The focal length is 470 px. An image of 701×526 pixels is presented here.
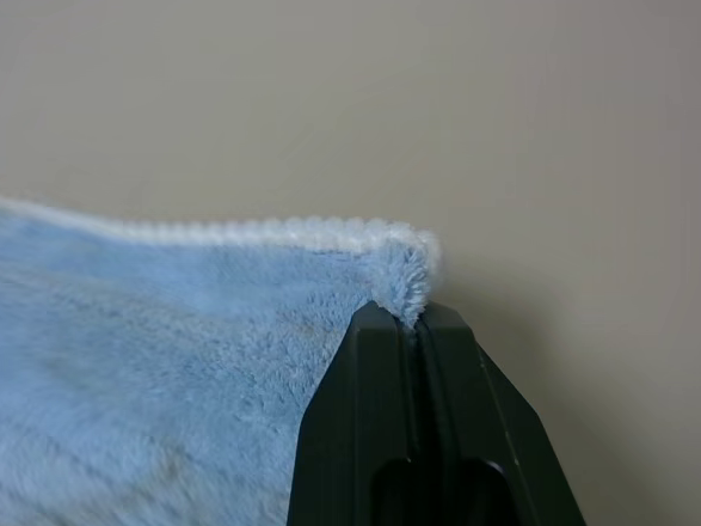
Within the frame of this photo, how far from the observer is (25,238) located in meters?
0.147

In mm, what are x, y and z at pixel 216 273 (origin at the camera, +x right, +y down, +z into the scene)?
(-33, 2, 116)

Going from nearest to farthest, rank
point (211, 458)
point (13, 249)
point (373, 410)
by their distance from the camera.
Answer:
1. point (373, 410)
2. point (211, 458)
3. point (13, 249)

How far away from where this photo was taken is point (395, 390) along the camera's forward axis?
2.62 inches

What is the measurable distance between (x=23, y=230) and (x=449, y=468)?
6.00 inches

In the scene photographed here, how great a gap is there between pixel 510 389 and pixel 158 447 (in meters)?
0.070

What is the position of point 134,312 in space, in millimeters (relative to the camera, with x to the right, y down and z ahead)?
(-54, 12, 116)

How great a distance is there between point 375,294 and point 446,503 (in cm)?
3.9

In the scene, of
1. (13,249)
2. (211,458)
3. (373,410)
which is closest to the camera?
(373,410)

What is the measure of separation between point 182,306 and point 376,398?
0.219 feet

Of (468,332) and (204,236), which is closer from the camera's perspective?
(468,332)

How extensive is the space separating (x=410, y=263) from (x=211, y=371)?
49mm

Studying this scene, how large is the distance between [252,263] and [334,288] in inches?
0.95

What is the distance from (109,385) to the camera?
0.105 meters

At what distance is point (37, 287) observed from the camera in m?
0.131

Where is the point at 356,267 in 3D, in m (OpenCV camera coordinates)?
(0.001, 0.001, 0.100)

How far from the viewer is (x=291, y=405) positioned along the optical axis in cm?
9.3

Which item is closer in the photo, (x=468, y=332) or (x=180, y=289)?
(x=468, y=332)

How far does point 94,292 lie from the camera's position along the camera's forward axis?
0.125 meters

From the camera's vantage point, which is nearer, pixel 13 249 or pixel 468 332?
pixel 468 332

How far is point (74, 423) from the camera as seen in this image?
0.102 metres

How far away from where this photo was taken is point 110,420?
0.100 m

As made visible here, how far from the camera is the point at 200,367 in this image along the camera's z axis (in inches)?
4.06
